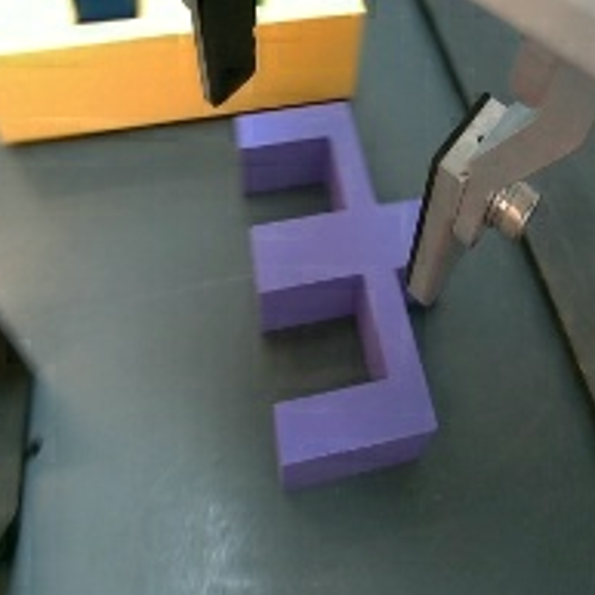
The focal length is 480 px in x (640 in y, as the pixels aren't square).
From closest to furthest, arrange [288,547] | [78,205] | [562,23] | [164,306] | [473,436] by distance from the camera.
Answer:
[562,23] < [288,547] < [473,436] < [164,306] < [78,205]

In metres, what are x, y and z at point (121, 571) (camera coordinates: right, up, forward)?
(-0.075, -0.087, 0.207)

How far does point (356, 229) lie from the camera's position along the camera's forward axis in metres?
0.247

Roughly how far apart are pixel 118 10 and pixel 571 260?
0.274 m

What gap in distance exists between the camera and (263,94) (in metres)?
0.309

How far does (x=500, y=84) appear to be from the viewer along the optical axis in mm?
305

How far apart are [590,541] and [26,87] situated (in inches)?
13.52

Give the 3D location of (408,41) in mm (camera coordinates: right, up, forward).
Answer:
(85, 147, 359)

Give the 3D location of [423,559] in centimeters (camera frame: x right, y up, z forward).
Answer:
(5.5, -8.6, 21.4)

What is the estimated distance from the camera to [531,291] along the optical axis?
0.892 feet

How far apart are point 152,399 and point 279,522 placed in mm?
76

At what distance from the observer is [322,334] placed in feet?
0.839

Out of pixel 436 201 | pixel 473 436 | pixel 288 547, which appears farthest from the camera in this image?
pixel 473 436

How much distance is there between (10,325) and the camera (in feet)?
0.824

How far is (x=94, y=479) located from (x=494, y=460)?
7.37 inches

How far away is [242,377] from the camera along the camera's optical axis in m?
0.244

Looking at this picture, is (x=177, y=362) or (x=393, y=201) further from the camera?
(x=393, y=201)

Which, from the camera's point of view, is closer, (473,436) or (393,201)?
(473,436)

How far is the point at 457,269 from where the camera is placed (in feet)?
0.907

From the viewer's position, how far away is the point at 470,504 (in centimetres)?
22.4

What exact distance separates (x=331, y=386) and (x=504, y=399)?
87mm

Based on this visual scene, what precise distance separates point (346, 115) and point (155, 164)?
0.121m

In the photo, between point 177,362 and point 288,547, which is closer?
point 288,547
